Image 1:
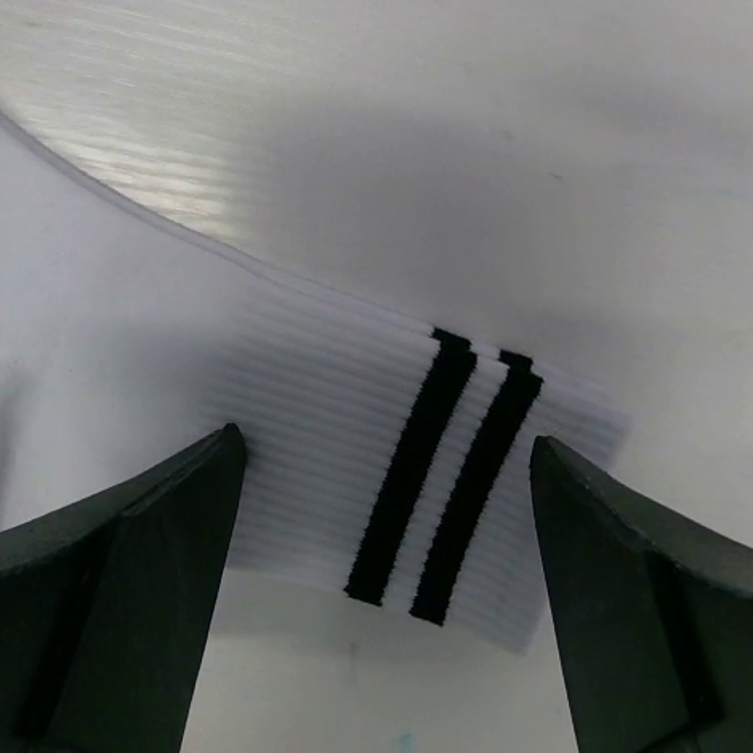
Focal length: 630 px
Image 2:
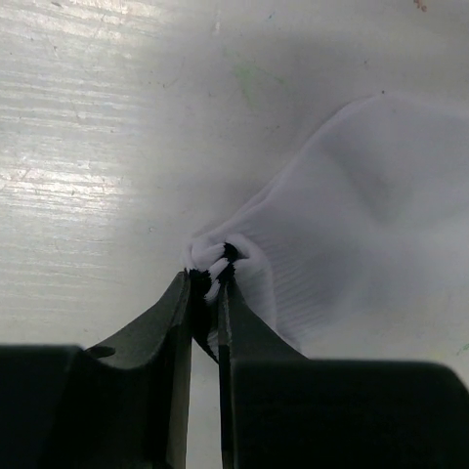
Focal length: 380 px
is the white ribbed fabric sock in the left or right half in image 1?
Left

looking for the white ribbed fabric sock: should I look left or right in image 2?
Right

